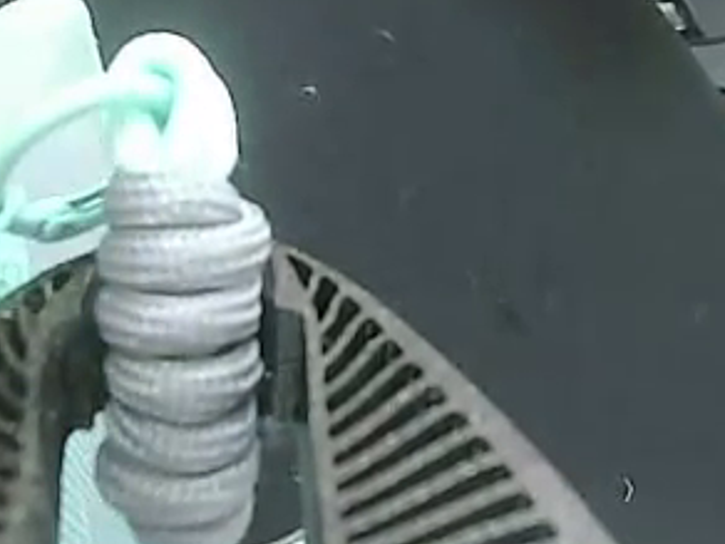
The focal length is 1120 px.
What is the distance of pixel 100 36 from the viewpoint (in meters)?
0.37

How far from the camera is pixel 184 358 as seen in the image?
0.365 feet

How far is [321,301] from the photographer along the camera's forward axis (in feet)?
0.40

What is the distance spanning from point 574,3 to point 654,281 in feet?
0.41

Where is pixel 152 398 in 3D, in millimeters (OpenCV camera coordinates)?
(-20, 12, 110)

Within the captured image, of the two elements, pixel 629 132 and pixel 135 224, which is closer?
pixel 135 224

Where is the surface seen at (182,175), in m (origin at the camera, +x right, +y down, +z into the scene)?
(-0.018, -0.009, 0.109)

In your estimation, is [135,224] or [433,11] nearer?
[135,224]

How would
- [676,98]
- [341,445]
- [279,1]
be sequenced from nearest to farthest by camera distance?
[341,445] < [279,1] < [676,98]

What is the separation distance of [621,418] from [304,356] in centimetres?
32.5

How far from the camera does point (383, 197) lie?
1.330 ft

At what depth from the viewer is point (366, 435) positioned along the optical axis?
102 mm

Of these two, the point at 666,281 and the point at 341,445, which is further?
the point at 666,281

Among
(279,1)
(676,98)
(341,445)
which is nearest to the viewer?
(341,445)

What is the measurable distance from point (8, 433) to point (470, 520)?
3.9 cm

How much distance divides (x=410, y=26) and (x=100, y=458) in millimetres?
345

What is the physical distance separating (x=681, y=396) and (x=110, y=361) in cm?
35.6

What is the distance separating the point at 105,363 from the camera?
115mm

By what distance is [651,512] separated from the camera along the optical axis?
413 millimetres

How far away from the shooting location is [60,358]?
0.362 ft

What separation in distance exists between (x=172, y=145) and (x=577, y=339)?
13.05 inches

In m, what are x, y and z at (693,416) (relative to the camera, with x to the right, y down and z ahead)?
(0.121, 0.051, 0.437)

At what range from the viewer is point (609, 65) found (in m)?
0.48
